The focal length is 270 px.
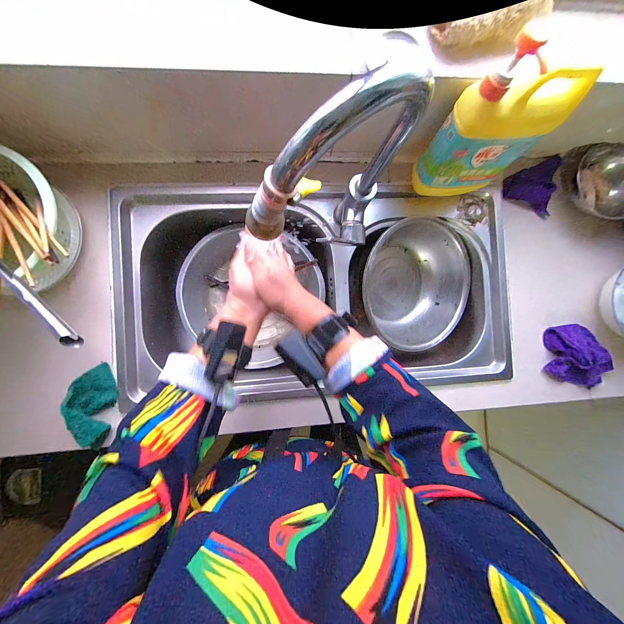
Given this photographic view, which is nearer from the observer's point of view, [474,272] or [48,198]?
[48,198]

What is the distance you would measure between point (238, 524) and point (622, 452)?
123.3 cm

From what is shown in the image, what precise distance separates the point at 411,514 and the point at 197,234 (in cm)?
58.1

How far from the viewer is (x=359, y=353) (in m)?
0.312

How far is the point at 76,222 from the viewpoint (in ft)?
1.541

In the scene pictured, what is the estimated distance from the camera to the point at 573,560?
974 mm

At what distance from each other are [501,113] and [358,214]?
0.713 feet

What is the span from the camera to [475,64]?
1.087ft

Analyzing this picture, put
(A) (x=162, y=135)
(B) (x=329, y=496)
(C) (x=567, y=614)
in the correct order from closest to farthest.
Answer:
(C) (x=567, y=614), (B) (x=329, y=496), (A) (x=162, y=135)

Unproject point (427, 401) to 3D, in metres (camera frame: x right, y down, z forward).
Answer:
(0.124, 0.096, 0.287)

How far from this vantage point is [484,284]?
560 millimetres

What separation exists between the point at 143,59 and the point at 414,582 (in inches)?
23.70

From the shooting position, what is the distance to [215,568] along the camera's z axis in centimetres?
17.6

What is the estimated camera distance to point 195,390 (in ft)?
0.991

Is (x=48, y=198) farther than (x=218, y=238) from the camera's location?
No

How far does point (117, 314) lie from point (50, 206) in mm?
184

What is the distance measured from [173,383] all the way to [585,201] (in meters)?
0.784

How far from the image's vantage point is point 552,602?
0.500 feet

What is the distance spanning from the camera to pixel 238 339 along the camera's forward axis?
1.008 feet

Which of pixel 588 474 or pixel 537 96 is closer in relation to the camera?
pixel 537 96

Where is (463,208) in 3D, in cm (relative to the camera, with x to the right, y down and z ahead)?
(31.0, -21.2, 54.6)

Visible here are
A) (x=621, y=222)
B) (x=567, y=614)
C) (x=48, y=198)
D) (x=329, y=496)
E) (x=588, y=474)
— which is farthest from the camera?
(x=588, y=474)

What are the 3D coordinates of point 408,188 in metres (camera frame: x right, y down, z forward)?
(0.192, -0.245, 0.533)
